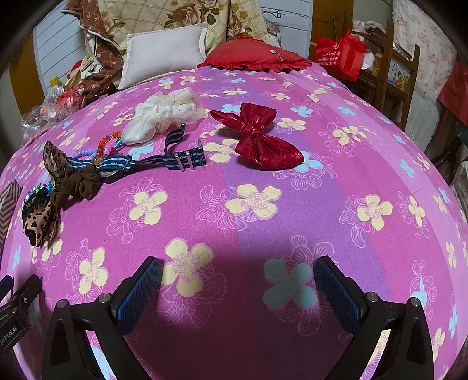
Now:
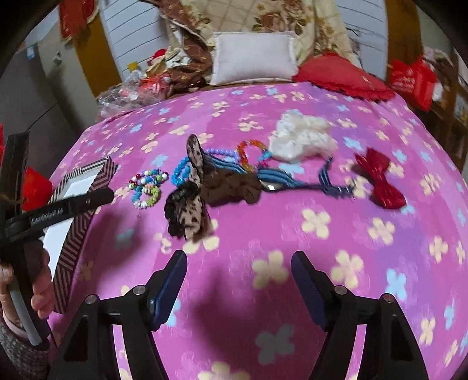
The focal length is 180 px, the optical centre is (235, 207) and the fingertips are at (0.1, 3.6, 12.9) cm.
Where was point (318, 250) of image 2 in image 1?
[142, 242]
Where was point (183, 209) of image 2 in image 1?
[28, 216]
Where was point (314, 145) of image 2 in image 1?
[164, 117]
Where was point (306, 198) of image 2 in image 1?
[144, 179]
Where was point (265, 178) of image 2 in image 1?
[103, 168]
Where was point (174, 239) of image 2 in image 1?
[38, 248]
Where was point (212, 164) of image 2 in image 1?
[71, 166]
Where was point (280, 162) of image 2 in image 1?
[132, 147]
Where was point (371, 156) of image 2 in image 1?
[243, 110]
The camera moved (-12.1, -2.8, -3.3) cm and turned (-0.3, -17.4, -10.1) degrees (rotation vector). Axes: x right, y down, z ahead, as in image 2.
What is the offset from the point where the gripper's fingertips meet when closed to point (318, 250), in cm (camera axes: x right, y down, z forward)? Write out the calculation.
In image 1: (142, 242)
Lens distortion: too large to triangulate
Estimated depth: about 17.1 cm
Right of the camera: about 8.7 cm
Down from the camera: about 4.6 cm
From the fingertips = (right, down, depth) - fingertips = (8.7, 4.6, 17.1) - (0.1, 3.6, 12.9) = (8.6, 1.0, 4.2) cm
Between the fingers? no
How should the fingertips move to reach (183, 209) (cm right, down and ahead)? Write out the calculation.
In image 1: (28, 216)
Lens distortion: too large to triangulate
Estimated depth: about 18.3 cm
Right of the camera: about -5.5 cm
Down from the camera: about 0.2 cm
From the fingertips = (right, down, depth) - fingertips = (-5.5, 0.2, 18.3) - (0.1, 3.6, 12.9) = (-5.6, -3.4, 5.4) cm
Between the fingers? no
